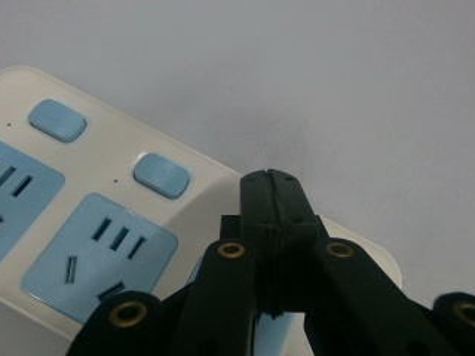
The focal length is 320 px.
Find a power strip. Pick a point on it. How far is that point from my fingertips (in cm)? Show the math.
Where the fingertips would meet: pixel (265, 199), depth ≈ 11.4 cm
Power strip: pixel (66, 190), depth ≈ 10.4 cm
Forward = object depth − fingertip depth = 10.4 − 11.4 = -1.0 cm
Right of the fingertips ≈ -6.5 cm
Down from the fingertips ≈ -0.3 cm
Straight-line distance = √(forward² + right² + down²) = √((-1.0)² + (-6.5)² + (-0.3)²) = 6.6 cm
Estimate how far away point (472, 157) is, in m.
0.181
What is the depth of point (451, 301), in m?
0.059
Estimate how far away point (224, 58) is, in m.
0.178
